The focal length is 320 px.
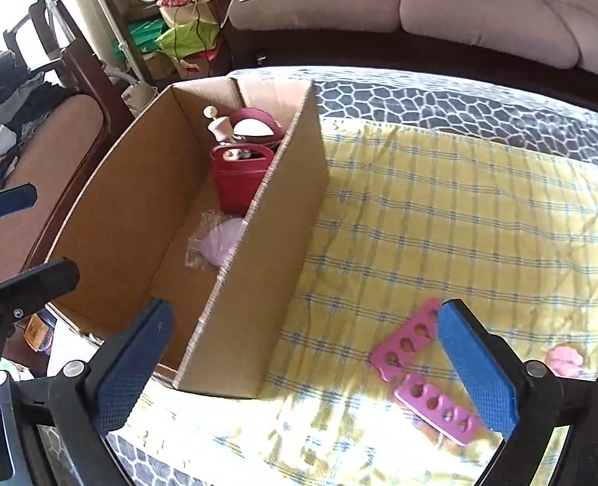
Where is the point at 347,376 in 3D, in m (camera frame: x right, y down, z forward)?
(0.046, 0.128, 0.279)

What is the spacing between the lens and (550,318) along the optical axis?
0.26 m

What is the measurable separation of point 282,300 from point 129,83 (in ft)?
4.05

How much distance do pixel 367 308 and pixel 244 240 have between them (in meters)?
0.17

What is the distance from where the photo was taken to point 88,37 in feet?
3.62

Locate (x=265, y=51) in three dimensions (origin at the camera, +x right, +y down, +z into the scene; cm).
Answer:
(-14.7, -81.2, 116.1)

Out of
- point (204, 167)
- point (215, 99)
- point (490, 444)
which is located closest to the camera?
point (490, 444)

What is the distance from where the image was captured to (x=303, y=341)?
31.0cm

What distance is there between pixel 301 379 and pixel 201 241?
0.21 m

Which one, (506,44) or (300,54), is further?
(300,54)

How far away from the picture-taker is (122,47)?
0.96 metres

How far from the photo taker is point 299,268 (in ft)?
1.12

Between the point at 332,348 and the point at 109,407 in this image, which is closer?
the point at 109,407

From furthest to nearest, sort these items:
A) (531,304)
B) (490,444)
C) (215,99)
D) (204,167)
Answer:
(204,167) → (215,99) → (531,304) → (490,444)

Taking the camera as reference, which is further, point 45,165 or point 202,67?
point 202,67

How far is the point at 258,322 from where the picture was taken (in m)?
0.26

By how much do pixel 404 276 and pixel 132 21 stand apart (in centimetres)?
198.7

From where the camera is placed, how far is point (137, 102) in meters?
1.05

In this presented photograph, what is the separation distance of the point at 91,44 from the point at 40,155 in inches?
41.25

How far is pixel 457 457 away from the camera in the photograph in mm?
222

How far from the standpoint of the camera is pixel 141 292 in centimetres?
35.4

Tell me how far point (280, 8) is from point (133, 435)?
1.17 m

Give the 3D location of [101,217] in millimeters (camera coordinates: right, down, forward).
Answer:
(-208, -22, 286)
